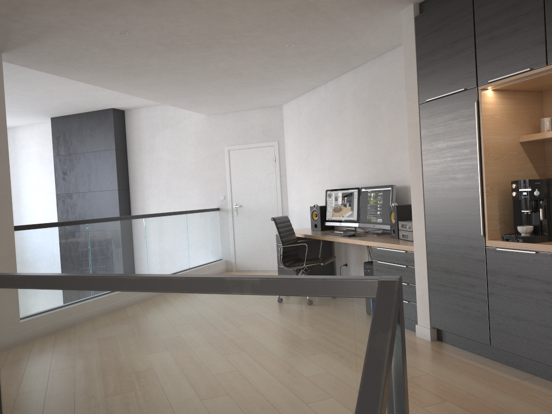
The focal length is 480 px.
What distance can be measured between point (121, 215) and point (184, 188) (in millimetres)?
1293

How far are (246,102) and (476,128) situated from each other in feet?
15.0

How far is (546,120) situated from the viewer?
10.6ft

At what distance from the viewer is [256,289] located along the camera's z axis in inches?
53.7

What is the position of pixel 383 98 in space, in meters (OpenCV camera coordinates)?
(1.17, -1.18, 5.22)

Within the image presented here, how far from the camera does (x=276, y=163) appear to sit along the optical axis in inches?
306

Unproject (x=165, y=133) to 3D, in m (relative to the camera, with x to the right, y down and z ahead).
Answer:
(-1.99, -1.32, 8.58)

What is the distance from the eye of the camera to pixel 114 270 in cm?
580

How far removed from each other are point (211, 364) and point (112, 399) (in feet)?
1.37

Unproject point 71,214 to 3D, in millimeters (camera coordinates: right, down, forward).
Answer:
(-3873, 148, 9074)

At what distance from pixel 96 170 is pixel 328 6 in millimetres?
6341

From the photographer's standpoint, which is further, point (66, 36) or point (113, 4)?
point (66, 36)

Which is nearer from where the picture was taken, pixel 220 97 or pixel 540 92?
pixel 540 92

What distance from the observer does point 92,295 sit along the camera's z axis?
1.62m

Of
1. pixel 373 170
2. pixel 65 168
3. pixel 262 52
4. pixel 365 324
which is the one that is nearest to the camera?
pixel 365 324

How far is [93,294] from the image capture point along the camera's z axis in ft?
5.32

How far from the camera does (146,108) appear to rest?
8.71 metres

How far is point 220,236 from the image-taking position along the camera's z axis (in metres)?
8.24

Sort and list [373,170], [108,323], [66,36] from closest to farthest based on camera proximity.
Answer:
[108,323], [66,36], [373,170]

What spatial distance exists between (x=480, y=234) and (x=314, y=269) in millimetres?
3175

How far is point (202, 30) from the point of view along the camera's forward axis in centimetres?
414

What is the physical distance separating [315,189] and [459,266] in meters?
3.47

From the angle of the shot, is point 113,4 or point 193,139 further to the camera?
point 193,139
